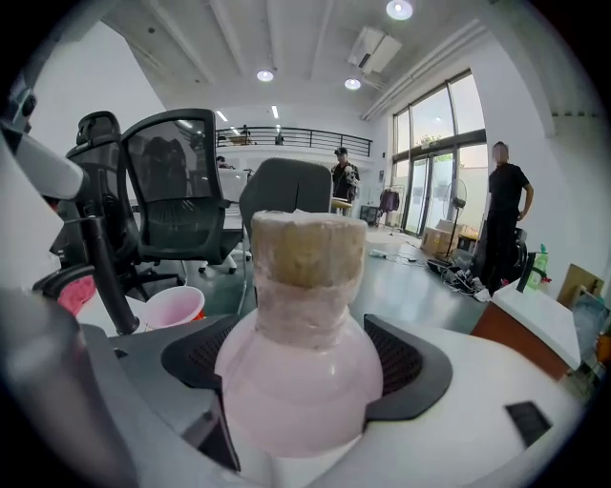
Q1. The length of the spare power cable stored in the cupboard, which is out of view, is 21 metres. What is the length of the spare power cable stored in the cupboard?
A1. The spare power cable is 21 metres long.

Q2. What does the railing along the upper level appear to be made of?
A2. Metal

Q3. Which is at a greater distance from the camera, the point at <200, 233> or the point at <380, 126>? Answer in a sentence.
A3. The point at <380, 126> is more distant.

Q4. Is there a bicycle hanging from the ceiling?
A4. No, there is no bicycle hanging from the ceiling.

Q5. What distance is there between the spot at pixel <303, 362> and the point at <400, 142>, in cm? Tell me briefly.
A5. About 558 cm.

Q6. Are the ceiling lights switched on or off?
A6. Switched on

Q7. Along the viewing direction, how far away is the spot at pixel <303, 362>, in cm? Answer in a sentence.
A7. I'd say 6 cm.

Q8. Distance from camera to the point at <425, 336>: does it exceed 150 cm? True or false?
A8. false

